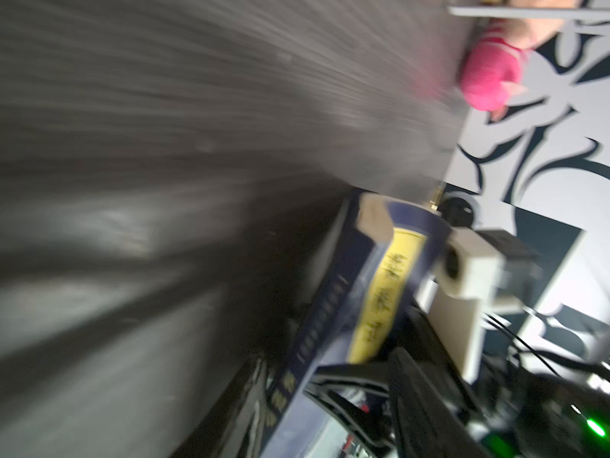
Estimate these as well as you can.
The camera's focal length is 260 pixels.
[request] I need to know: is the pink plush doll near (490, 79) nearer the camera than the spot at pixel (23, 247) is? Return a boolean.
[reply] False
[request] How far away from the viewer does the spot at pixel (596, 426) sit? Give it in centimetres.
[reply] About 13.7 cm.
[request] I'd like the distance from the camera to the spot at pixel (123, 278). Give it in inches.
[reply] About 3.2 in.
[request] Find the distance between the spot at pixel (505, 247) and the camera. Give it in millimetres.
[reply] About 134 mm.
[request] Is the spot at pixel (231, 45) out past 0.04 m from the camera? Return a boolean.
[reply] True
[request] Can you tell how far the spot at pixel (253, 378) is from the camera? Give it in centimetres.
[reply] About 8.0 cm.
